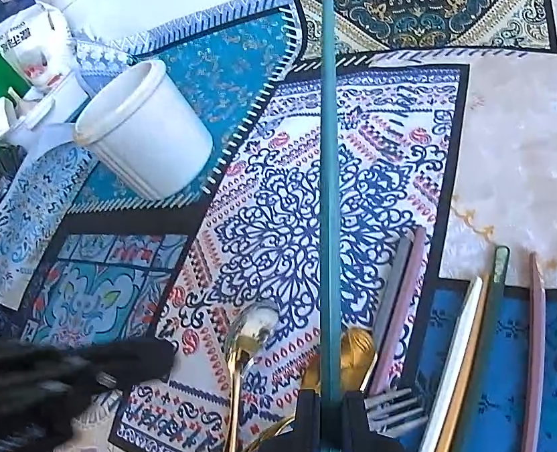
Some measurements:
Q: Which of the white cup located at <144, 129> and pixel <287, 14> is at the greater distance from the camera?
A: pixel <287, 14>
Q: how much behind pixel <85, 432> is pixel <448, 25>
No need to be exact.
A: about 0.08 m
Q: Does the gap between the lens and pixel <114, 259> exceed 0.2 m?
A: yes
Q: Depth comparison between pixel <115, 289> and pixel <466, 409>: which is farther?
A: pixel <115, 289>
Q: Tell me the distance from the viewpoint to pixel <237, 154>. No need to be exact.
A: about 0.33 m
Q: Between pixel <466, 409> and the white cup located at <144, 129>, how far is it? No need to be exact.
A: about 0.28 m
